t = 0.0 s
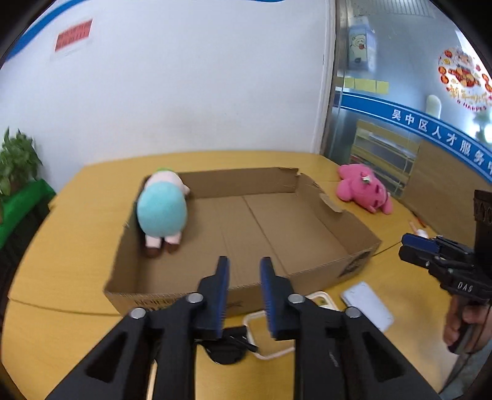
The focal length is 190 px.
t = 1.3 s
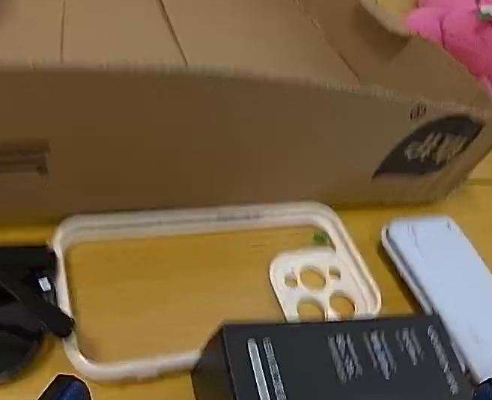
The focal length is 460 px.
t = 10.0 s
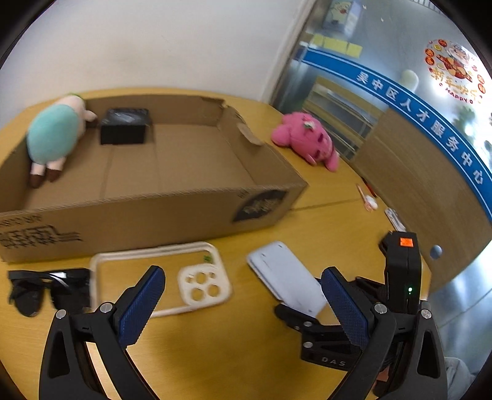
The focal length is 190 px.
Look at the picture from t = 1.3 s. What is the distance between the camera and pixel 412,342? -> 16.8 cm
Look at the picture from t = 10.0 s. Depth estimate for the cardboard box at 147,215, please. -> 15.7 cm
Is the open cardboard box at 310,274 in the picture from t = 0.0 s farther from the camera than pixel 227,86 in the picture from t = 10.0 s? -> No
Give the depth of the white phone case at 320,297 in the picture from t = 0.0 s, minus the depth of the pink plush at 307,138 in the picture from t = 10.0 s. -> -20.0 cm
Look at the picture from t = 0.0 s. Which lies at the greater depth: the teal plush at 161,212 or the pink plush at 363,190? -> The pink plush
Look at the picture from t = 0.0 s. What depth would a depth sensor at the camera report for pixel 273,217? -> 46.4 cm
